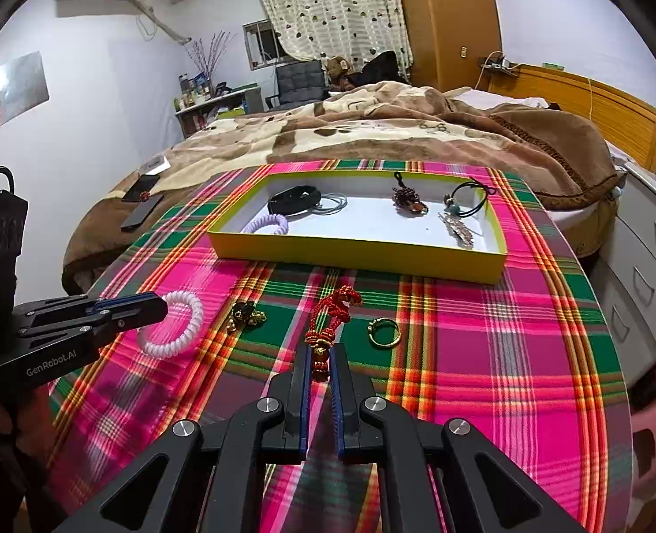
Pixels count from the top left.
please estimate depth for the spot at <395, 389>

150 mm

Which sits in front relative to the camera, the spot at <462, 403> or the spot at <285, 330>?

the spot at <462, 403>

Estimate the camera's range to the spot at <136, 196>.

663 mm

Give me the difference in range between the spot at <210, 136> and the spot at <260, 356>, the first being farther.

850 mm

